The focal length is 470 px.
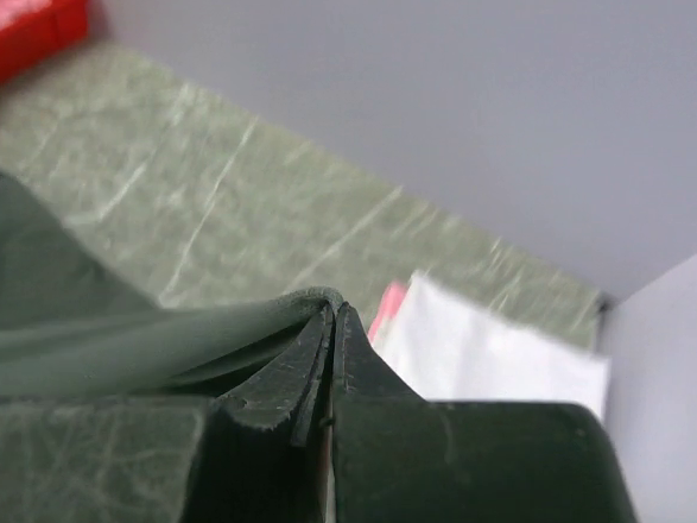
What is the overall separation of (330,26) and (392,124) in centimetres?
14.3

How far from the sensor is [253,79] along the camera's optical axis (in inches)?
26.44

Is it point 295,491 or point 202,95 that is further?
point 202,95

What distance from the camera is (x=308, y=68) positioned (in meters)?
0.618

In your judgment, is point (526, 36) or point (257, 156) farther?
point (257, 156)

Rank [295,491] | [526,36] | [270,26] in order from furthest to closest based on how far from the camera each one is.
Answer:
[270,26]
[526,36]
[295,491]

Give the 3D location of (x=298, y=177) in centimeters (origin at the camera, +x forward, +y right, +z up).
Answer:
(66.6, -7.1, 11.9)

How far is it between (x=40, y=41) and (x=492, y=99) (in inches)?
24.43

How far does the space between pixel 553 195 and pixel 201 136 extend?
1.607 ft

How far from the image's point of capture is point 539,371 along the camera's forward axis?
54.7cm

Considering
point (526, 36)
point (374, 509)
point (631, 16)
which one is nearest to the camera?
point (374, 509)

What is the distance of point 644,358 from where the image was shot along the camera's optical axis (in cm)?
56.7

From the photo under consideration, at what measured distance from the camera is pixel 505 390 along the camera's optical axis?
1.718ft

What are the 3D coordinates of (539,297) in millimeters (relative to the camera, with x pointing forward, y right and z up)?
(648, 267, -51)

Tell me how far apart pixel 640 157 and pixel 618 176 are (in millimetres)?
34

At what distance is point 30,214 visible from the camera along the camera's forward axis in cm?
54.5

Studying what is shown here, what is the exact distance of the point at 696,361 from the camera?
0.482 metres

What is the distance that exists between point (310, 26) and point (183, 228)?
0.295 meters

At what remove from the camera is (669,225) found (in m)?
0.557

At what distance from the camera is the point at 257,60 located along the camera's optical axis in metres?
0.643

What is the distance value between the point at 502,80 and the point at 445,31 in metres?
0.083

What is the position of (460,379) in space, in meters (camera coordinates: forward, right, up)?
(0.512, 0.123, -0.130)

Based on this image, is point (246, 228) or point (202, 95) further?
point (202, 95)
